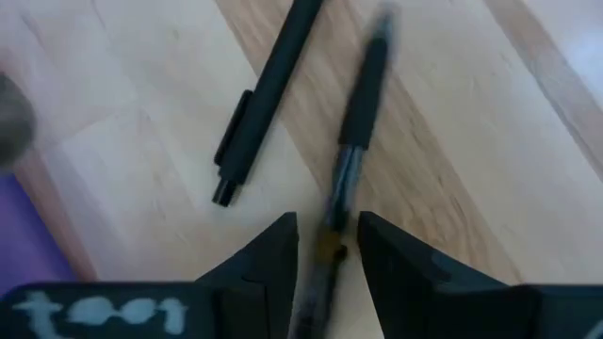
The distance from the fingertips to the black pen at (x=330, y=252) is 1.0 cm.
